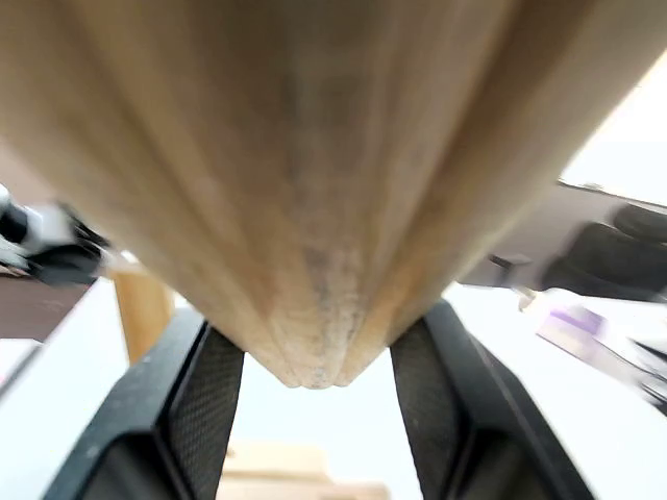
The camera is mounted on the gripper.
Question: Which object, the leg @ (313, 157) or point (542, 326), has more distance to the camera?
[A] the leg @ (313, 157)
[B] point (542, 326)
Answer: [B]

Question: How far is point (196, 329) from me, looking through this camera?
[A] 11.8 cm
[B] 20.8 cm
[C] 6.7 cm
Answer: [C]

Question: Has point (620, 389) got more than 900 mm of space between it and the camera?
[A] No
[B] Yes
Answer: [A]

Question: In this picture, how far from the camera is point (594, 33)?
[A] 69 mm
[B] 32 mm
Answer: [B]

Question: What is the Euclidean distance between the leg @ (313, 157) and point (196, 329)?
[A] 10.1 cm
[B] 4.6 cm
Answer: [B]

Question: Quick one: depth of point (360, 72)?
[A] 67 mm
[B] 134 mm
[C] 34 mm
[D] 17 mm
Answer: [C]

